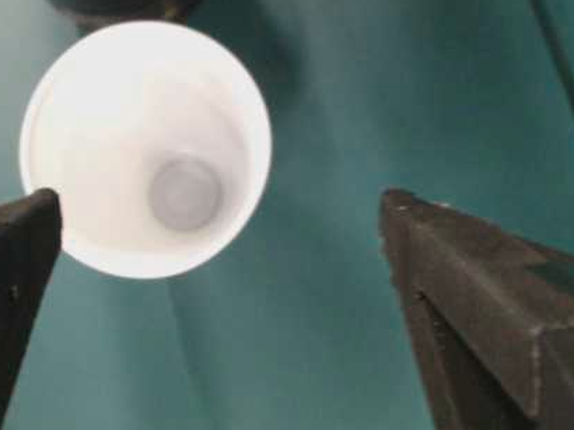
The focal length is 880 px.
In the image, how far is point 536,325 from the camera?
0.232ft

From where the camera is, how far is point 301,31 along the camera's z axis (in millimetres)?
350

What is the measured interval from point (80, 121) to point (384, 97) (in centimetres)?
11.6

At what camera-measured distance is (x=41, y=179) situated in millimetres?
291

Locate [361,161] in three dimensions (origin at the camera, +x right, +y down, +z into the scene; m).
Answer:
(0.028, -0.020, 0.337)

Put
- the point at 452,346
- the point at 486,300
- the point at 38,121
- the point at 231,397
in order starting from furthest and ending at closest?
the point at 231,397 → the point at 38,121 → the point at 452,346 → the point at 486,300

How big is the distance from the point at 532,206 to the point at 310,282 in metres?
0.087

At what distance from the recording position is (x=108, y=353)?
330 millimetres

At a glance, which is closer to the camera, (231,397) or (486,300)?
(486,300)

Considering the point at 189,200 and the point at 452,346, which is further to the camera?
the point at 189,200

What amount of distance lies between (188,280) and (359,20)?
4.84 inches

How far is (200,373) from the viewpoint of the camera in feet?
1.069

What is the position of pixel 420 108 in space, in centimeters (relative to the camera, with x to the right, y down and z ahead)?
(5.1, -4.1, 34.0)

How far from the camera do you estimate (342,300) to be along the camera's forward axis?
327 millimetres

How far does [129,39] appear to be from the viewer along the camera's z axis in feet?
0.928

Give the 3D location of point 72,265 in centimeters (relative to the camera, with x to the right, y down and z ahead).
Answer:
(-8.3, 2.0, 33.8)

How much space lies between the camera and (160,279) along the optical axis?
1.097 feet

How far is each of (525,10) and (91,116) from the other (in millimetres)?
172

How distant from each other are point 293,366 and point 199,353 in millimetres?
35

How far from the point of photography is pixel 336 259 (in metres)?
0.330

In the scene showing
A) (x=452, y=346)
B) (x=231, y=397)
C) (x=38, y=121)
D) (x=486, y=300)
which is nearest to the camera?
(x=486, y=300)

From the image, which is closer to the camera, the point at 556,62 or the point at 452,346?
the point at 452,346
